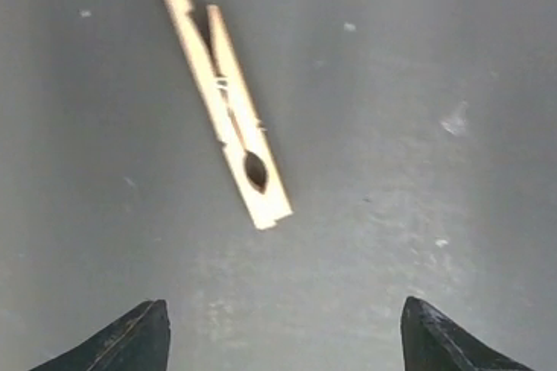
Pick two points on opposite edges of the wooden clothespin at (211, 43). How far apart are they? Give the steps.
Actual span: about 1.9 cm
Edges: (184, 53), (229, 37)
Span in pixels = sqrt((229 - 184)^2 + (53 - 37)^2) = 48 px
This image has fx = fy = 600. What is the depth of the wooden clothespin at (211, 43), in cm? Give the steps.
Distance from the camera = focal length * actual span / span in pixels = 600 * 1.9 / 48 = 23.8 cm
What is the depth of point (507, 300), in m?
0.292
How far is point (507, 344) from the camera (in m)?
0.300
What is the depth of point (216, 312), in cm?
27.6
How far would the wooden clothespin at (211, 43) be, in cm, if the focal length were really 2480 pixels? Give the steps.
Distance from the camera = focal length * actual span / span in pixels = 2480 * 1.9 / 48 = 98.2 cm
